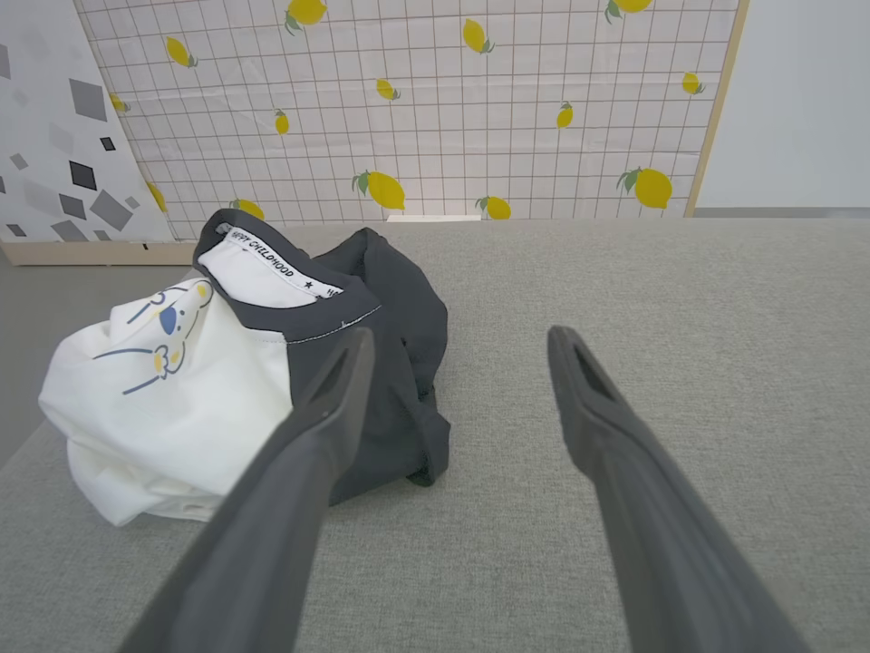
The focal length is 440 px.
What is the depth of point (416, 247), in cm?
43.8
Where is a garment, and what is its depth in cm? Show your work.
Location: (176, 379)
Endpoints: (42, 388), (446, 333)
Size in pixels = sqrt((446 - 42)^2 + (388 - 333)^2) = 408 px
Real size: about 18.9 cm
Depth = focal length * real size / size in pixels = 440 * 18.9 / 408 = 20.4 cm
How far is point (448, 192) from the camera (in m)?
0.98
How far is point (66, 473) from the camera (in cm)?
25.9
